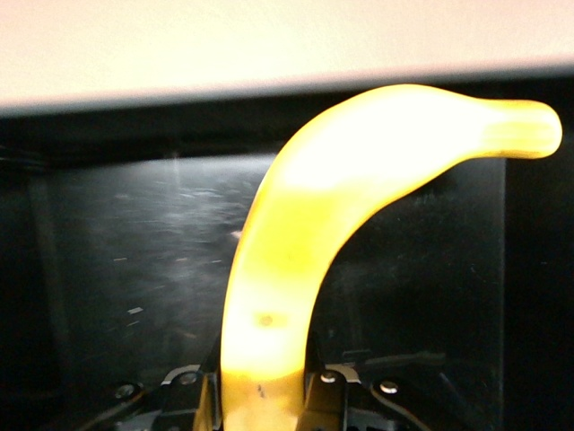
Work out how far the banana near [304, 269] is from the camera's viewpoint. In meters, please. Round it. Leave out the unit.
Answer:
0.11
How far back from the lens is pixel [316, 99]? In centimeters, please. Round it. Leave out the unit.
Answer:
15
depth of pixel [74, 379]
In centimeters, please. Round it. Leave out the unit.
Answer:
24
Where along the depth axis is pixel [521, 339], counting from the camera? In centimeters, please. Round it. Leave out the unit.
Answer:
21
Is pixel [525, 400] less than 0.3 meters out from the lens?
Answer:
yes
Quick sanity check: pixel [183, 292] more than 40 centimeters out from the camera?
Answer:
no
